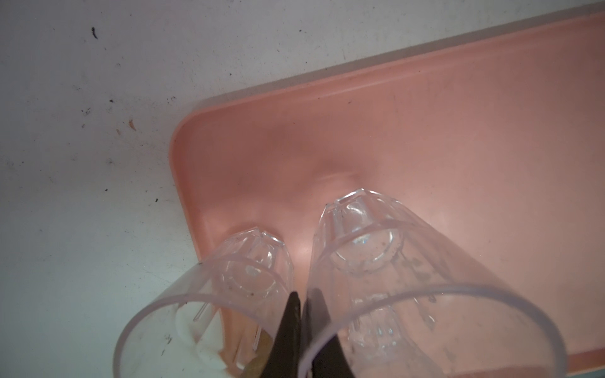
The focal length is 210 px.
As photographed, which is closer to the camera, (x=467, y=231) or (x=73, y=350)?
(x=467, y=231)

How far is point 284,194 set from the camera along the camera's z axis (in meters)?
0.173

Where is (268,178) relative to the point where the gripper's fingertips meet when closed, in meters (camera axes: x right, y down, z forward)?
(-0.028, -0.056, 0.076)

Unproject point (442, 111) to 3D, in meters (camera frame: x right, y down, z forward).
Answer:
(0.104, -0.052, 0.160)

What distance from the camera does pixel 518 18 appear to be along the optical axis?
0.152 metres

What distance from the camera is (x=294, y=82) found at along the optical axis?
16.1 cm

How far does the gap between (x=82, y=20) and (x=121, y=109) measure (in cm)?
6.2

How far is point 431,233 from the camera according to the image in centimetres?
17.5

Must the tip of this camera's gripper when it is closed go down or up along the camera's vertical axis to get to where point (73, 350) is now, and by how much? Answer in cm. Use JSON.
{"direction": "down", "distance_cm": 9.7}

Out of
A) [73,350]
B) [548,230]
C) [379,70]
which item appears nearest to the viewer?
[379,70]

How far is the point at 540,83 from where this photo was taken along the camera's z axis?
0.513 feet

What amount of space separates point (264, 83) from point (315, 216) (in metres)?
0.105

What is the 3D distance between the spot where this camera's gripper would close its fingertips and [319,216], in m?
0.086

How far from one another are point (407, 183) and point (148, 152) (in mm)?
210

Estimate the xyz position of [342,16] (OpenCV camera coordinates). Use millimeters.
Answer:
(28, -115, 153)

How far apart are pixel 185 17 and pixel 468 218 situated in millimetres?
264

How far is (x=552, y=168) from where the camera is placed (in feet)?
0.546

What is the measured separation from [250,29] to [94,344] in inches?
11.81

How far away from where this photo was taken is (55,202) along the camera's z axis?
17.9 centimetres

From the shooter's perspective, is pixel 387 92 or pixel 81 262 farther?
pixel 81 262

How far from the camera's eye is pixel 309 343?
2.59 inches

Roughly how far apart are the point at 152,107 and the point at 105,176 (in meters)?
0.068

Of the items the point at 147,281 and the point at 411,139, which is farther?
the point at 147,281

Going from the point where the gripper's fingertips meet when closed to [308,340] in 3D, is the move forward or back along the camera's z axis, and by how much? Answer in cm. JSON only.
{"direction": "back", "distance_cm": 2.7}

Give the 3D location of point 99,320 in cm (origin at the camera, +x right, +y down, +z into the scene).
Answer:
(-19.2, 11.8, 19.8)

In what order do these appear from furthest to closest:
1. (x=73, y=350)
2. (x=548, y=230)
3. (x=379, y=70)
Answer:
(x=73, y=350), (x=548, y=230), (x=379, y=70)

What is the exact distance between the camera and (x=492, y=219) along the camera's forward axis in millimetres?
174
